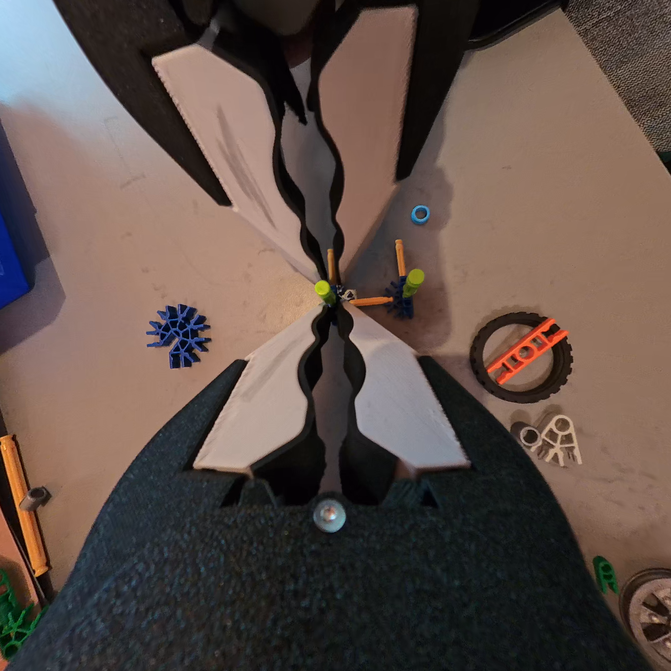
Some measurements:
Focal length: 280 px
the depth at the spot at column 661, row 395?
13.4 cm or so.
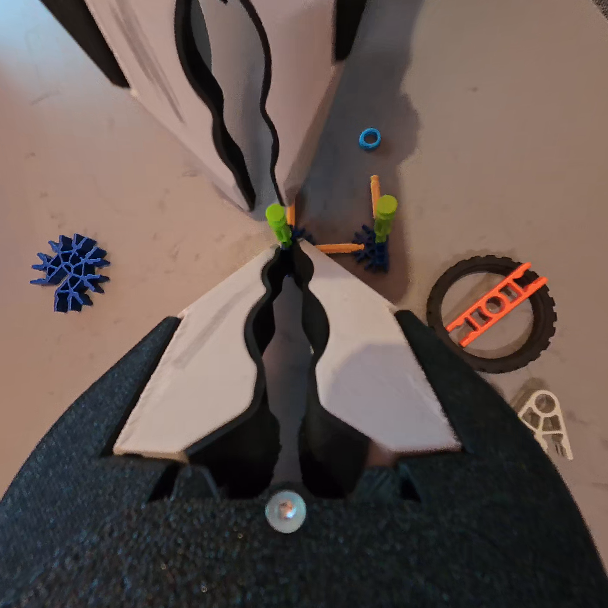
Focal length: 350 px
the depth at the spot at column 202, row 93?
10.4 cm or so.
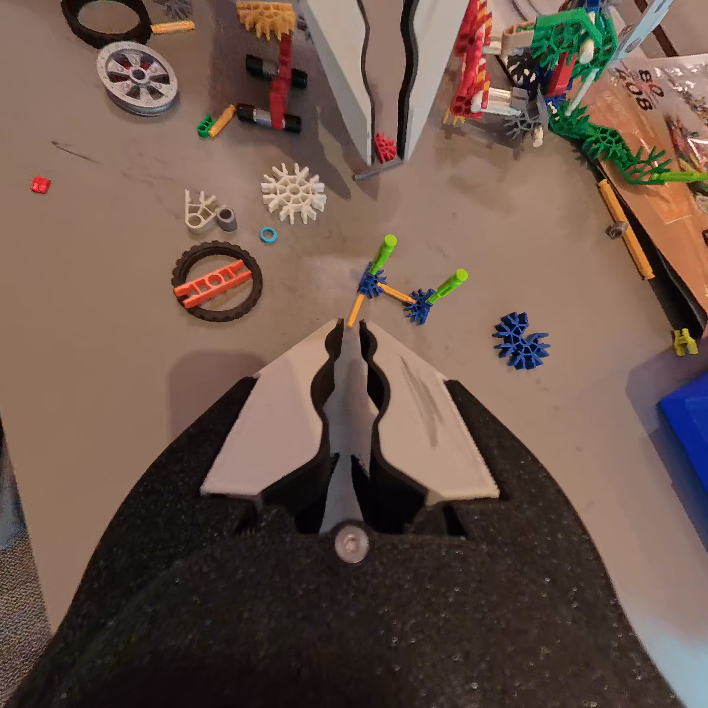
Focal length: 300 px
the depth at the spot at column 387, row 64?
22.1 cm or so.
